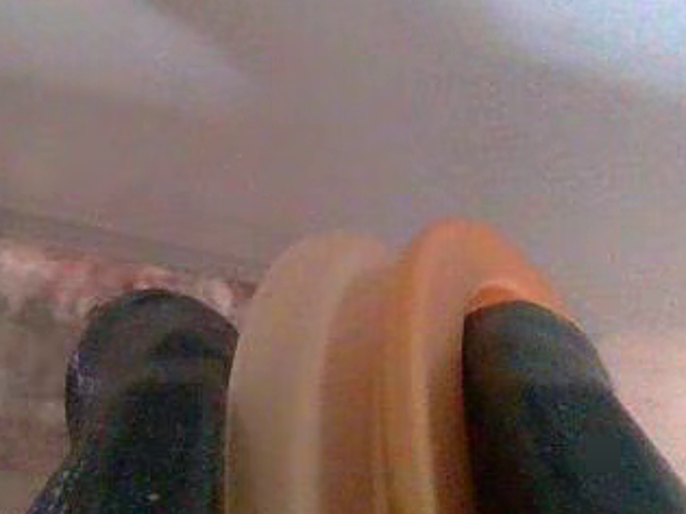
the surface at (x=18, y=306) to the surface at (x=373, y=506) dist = 24.4 inches.
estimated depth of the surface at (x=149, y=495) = 2.3 inches.
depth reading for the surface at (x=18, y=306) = 25.2 inches.
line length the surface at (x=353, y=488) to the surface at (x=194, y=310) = 1.0 inches.
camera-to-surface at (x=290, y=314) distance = 3.3 inches.
